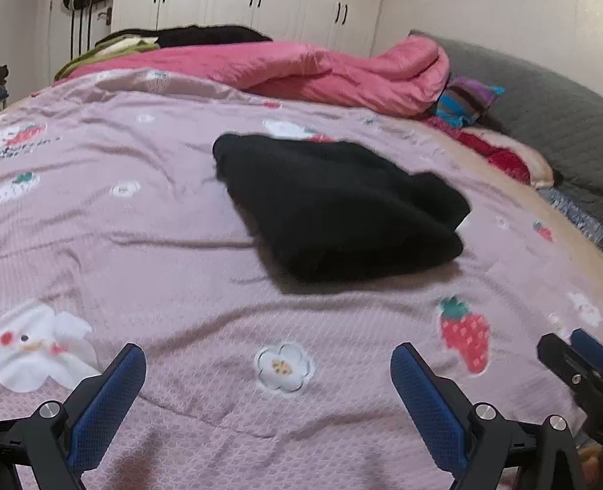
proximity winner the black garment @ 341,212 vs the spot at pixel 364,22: The black garment @ 341,212.
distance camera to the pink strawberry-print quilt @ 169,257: 21.9 cm.
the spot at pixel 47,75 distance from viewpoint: 191.6 cm.
